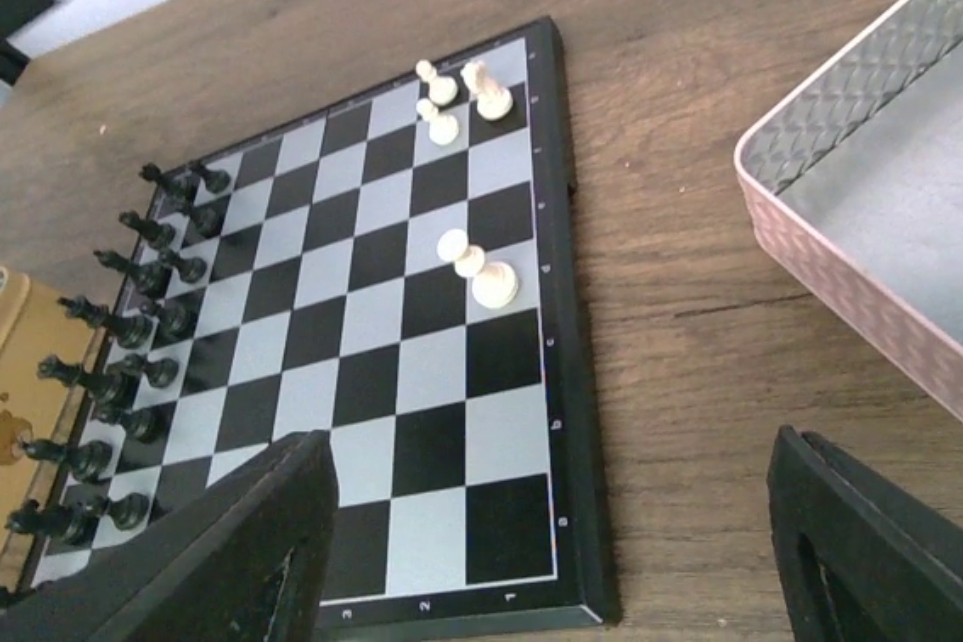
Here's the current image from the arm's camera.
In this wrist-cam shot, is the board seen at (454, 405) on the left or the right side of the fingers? left
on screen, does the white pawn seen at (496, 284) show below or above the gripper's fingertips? above
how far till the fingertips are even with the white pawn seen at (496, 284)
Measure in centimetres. 15.6 centimetres
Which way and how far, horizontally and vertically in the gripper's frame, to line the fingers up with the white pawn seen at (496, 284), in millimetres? left: 21 millimetres, down: 57 millimetres
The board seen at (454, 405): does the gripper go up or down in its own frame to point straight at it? down
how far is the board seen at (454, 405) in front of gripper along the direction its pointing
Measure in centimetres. 12.9 centimetres
